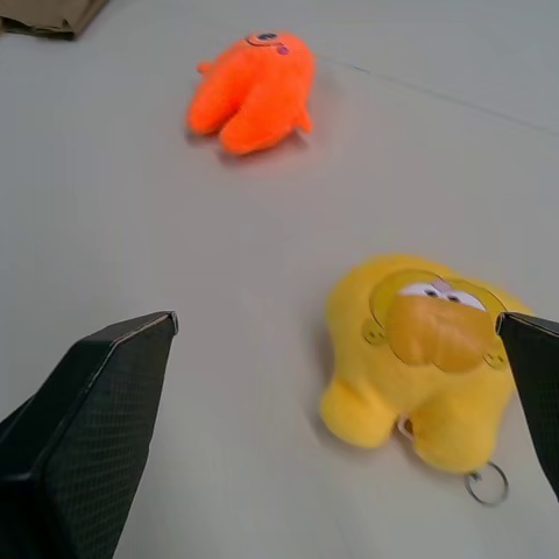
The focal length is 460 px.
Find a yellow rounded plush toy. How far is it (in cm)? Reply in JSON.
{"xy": [422, 360], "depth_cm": 18.1}
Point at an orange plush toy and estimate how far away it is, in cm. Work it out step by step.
Position in the image: (253, 92)
Opposite edges: (250, 35), (250, 151)
Span in pixels = 151 - 35 = 116 px
Physical span: about 8.2 cm
Depth = focal length * physical span / span in pixels = 460 * 8.2 / 116 = 32.5 cm
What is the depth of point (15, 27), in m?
0.401
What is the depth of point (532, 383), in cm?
8.8
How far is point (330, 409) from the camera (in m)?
0.193
